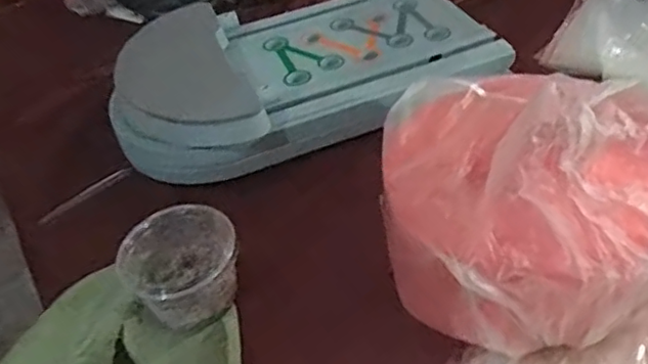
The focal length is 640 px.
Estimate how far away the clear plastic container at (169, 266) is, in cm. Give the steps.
Edge pixels: (177, 204), (177, 330)
True span ≈ 12.7 cm
Span in the image = 330 - 204 = 126 px
Depth = focal length × true span / span in the image = 640 × 12.7 / 126 = 64.5 cm
